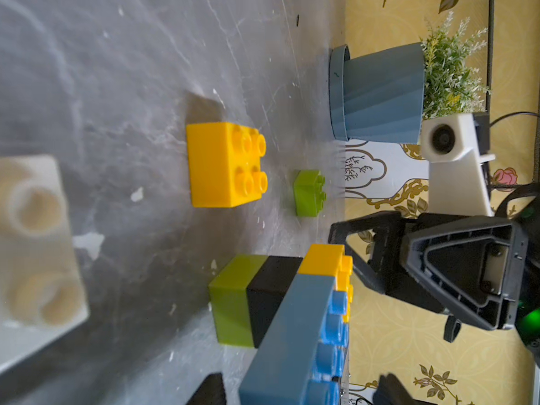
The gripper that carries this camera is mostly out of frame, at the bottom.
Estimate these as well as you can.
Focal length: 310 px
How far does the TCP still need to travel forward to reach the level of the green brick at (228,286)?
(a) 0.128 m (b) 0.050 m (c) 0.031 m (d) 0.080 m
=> b
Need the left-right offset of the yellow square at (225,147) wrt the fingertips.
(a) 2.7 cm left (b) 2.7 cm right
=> a
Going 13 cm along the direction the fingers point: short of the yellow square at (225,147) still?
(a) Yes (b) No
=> b
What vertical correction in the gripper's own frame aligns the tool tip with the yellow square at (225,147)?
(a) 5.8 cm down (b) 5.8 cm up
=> b
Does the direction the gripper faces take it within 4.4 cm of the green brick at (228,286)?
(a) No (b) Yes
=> b
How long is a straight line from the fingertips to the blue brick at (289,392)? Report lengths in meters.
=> 0.011 m
